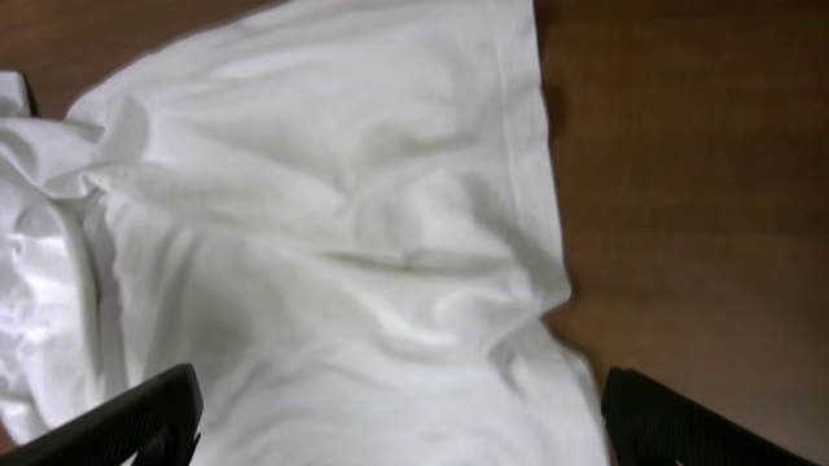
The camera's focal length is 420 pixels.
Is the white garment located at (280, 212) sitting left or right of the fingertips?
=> left
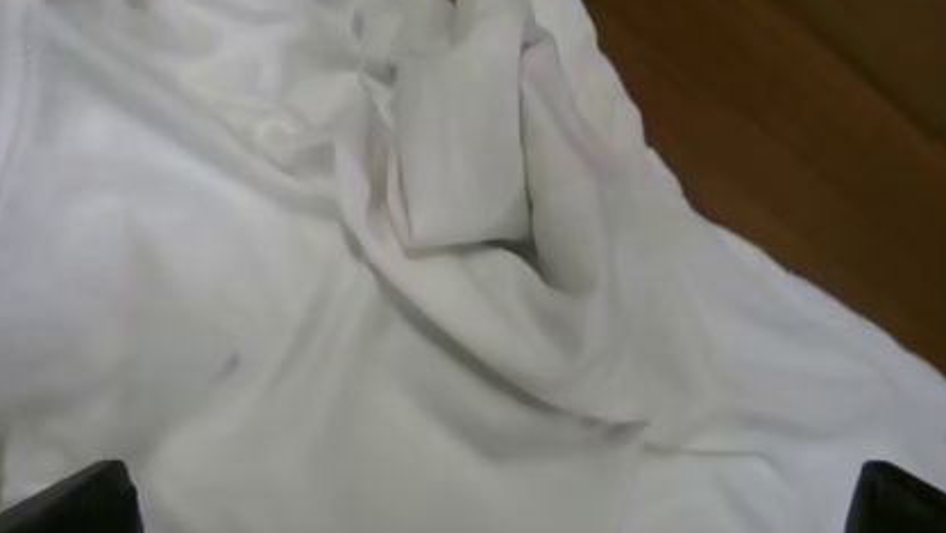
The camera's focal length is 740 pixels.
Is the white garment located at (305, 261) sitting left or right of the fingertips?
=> left
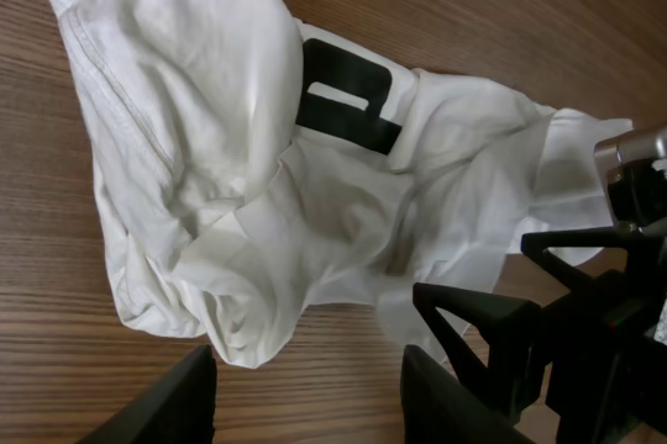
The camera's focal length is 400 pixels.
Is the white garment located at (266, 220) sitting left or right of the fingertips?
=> left
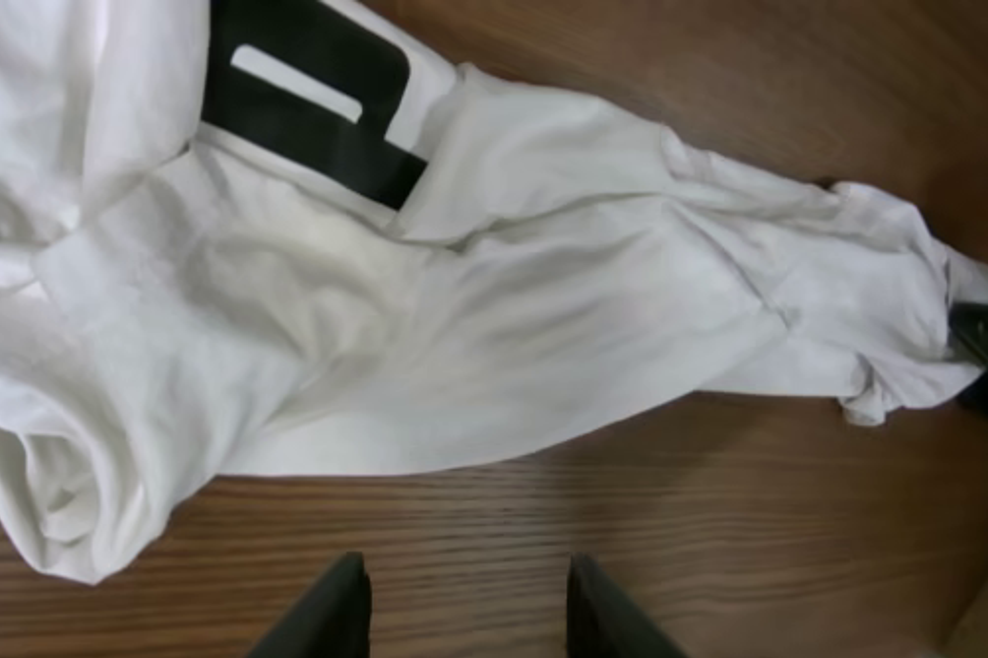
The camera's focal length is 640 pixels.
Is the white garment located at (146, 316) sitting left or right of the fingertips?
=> left
